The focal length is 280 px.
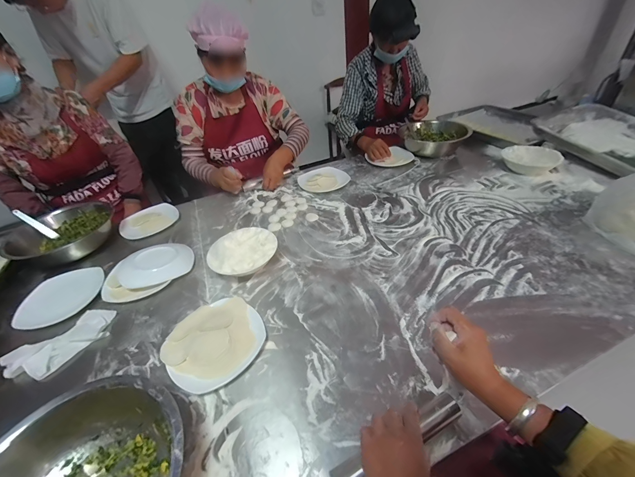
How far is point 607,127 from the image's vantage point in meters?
1.094

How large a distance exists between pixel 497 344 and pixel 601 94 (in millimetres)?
1719

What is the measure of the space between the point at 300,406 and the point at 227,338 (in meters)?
0.189

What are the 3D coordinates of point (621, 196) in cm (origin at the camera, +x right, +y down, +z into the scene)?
(74.9, -10.4, 67.9)

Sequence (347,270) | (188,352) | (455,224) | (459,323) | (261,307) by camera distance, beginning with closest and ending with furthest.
(459,323), (188,352), (261,307), (347,270), (455,224)

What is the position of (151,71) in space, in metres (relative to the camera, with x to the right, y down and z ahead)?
(-0.909, -0.916, 1.514)

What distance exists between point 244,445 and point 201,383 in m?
0.129

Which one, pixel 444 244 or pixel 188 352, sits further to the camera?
pixel 444 244

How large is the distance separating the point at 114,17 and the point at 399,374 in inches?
70.39

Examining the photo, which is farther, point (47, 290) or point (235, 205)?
point (235, 205)

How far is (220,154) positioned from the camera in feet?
3.794

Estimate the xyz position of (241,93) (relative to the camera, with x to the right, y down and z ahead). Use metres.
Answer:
(-0.310, -0.593, 1.127)

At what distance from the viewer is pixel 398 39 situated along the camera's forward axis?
1159 mm

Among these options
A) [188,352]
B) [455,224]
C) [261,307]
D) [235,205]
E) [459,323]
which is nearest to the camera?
[459,323]

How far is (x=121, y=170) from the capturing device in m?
1.160

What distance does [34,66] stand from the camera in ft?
4.527

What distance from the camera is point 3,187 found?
3.366ft

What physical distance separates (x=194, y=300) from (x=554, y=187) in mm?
1142

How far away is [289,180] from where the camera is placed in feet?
3.682

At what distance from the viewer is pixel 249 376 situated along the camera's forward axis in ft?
1.620

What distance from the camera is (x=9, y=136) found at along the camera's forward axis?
3.106 ft

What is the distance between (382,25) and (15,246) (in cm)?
149.2

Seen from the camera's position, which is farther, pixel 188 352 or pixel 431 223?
pixel 431 223
